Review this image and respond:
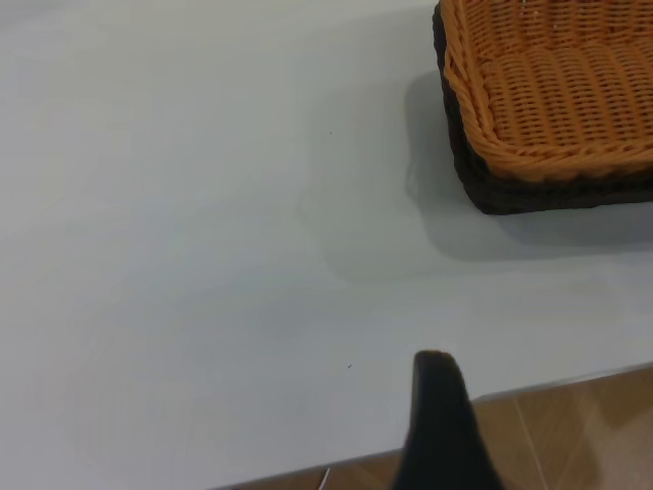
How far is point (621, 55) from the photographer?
0.531 metres

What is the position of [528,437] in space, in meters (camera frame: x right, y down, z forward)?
(0.397, 0.378, 1.286)

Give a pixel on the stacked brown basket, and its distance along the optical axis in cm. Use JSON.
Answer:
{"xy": [571, 91], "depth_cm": 51.8}

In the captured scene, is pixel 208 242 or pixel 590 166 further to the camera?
pixel 208 242

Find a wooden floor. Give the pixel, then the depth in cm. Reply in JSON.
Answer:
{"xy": [571, 430], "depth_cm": 128.8}

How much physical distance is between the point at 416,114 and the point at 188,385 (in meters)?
0.319

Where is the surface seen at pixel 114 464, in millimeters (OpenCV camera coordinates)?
(-158, 154, 456)

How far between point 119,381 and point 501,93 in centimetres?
38.4

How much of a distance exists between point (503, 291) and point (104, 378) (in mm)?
323

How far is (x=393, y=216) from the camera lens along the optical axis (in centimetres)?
54.4

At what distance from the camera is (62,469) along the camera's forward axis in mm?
456

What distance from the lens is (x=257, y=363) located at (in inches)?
19.22

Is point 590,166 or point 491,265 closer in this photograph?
point 590,166

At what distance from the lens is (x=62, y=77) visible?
61.4 centimetres

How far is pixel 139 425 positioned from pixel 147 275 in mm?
122

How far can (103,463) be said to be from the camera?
1.499 ft

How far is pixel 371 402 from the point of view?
474mm

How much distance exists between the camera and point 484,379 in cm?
48.2
